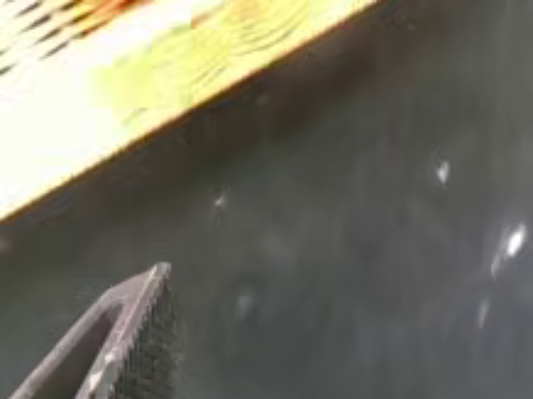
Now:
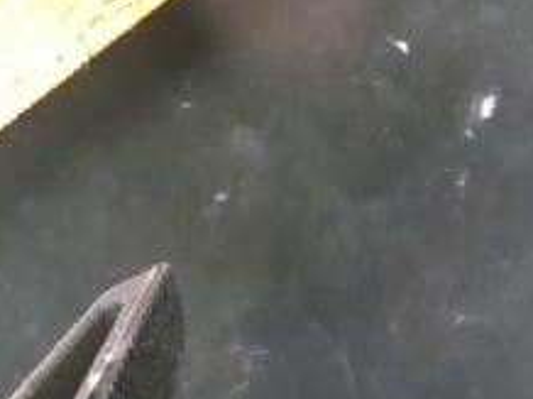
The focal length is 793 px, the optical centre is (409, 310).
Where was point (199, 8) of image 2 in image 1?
[248, 110]
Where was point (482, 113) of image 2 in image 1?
[510, 248]
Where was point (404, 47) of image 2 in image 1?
[443, 175]
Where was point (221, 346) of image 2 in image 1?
out of view
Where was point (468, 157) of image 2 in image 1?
[491, 290]
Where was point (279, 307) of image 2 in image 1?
out of view
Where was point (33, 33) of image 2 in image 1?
[85, 122]
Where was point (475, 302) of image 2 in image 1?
out of view
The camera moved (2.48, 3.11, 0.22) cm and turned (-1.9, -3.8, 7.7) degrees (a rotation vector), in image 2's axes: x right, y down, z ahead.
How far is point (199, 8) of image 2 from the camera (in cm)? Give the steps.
In image 1: (248, 110)
Lens distortion: small
Without the rotation = (248, 110) rotated by (1.9, 3.8, -7.7) degrees = (274, 104)
Disparity in y = 104 - 8 = 96 px
Pixels from centre = 104 - 310 = -206 px
Depth = (focal length × move down - pixels from centre × move ahead) / disparity = (793 × 3.11 - (-206) × 0.22) / 96 = (2466.23 - (-45.32)) / 96 = 2511.55 / 96 = 26.2 cm
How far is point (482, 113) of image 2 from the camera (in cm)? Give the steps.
In image 1: (510, 248)
Lens distortion: small
Without the rotation = (510, 248) rotated by (1.9, 3.8, -7.7) degrees = (553, 204)
Disparity in y = 204 - 113 = 91 px
Pixels from centre = 204 - 310 = -106 px
Depth = (focal length × move down - pixels from centre × move ahead) / disparity = (793 × 3.11 - (-106) × 0.22) / 91 = (2466.23 - (-23.32)) / 91 = 2489.55 / 91 = 27.4 cm
